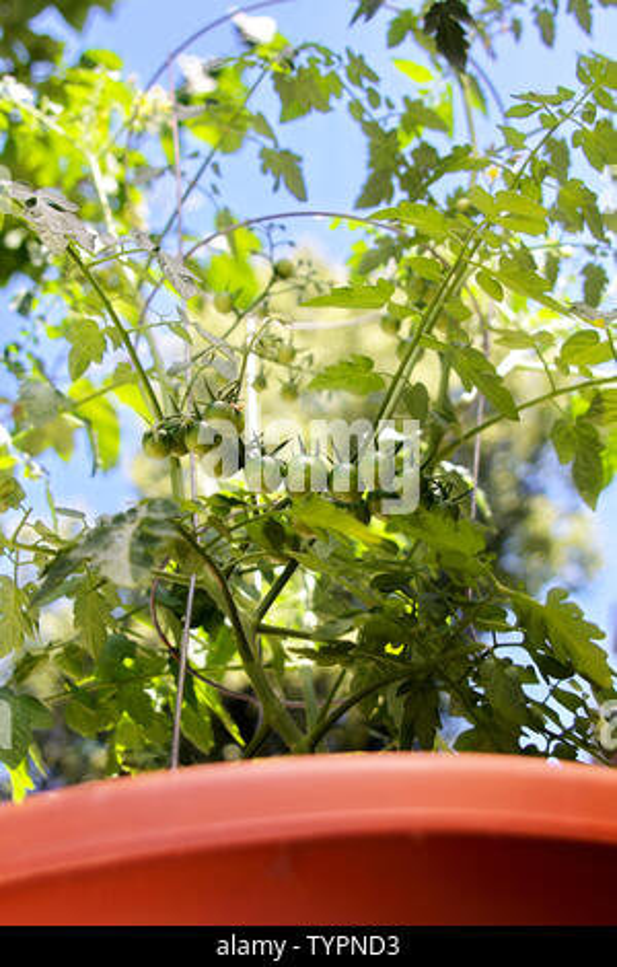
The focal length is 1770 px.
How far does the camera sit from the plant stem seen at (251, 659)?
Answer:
Around 0.973 metres.
